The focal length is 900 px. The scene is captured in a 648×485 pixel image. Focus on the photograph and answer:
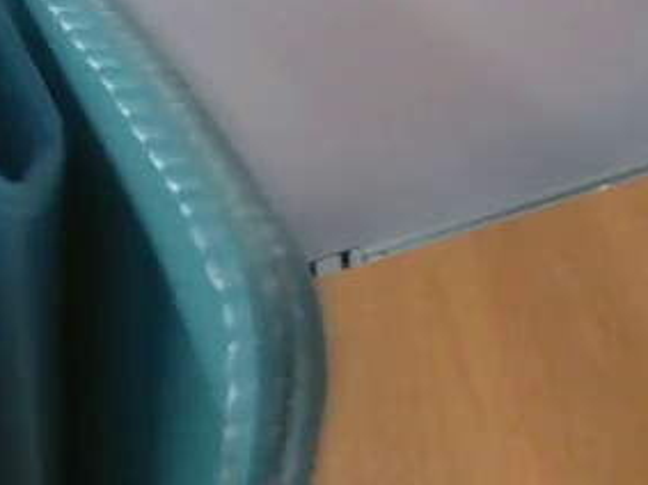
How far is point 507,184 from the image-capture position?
2.416ft

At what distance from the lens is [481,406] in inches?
21.04

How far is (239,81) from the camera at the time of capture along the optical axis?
67.9 cm

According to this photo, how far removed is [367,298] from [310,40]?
19.1cm

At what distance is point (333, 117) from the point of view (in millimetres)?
698

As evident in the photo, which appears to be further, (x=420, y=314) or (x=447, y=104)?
(x=447, y=104)

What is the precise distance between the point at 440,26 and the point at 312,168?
5.97 inches

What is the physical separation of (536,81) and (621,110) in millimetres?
75

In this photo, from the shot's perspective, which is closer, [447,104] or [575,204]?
[575,204]

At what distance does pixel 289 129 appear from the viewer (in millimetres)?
704

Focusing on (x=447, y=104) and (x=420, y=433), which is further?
(x=447, y=104)

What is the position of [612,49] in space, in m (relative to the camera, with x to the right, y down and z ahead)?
(0.213, -0.142, 0.666)

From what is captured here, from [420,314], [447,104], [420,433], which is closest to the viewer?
[420,433]

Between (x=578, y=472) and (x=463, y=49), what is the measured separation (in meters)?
0.33

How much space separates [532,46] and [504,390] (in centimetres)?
26.8

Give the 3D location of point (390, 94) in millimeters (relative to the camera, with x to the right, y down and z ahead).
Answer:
(51, -111, 688)

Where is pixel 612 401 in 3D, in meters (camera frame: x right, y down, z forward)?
(0.163, 0.090, 0.500)

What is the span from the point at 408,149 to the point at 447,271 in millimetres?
123

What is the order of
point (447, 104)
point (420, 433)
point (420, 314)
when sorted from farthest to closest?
point (447, 104), point (420, 314), point (420, 433)

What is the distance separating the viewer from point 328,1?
25.26 inches

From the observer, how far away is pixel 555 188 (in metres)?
0.74

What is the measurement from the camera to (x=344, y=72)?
0.68m

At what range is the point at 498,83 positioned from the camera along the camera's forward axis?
682 millimetres
